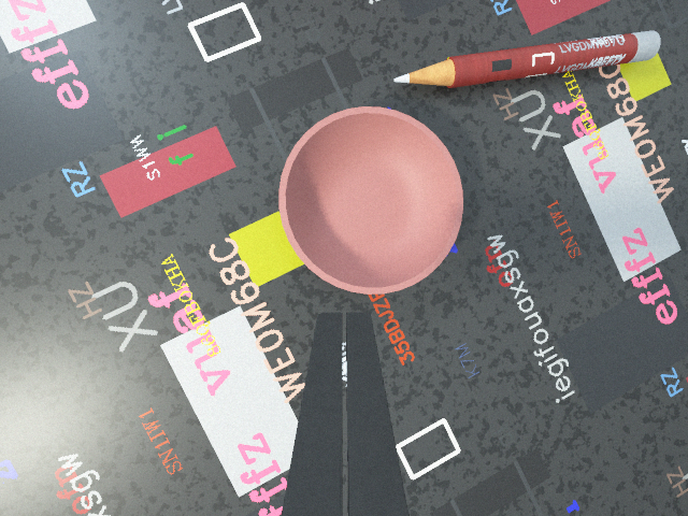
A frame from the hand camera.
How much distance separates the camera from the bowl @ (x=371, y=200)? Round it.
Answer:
Approx. 21 centimetres
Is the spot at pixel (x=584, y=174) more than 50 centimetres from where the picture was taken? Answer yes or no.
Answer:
No
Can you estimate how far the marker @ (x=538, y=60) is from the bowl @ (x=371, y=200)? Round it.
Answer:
Approx. 11 centimetres
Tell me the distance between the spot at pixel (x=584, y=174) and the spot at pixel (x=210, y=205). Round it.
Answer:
Approx. 20 centimetres
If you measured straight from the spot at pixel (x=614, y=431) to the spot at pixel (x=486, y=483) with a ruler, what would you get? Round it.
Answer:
Approx. 8 centimetres
